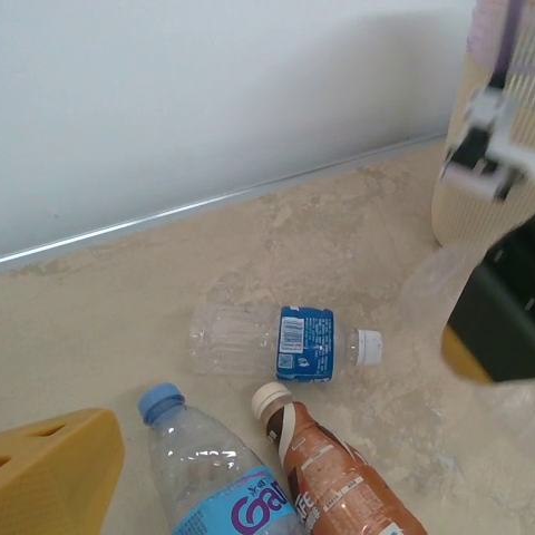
(1) Which way, right or left, would the orange-brown bottle @ (x=332, y=485) travel in the picture if someone kicked it straight away from the blue-capped bottle @ (x=204, y=479)?
A) left
B) right
Solution: B)
(2) If a perception system reported the blue-capped bottle @ (x=204, y=479)'s side relative to the gripper in the camera view with left and right swapped by a bug, which side would it report, right or left?
A) left
B) right
Solution: B)
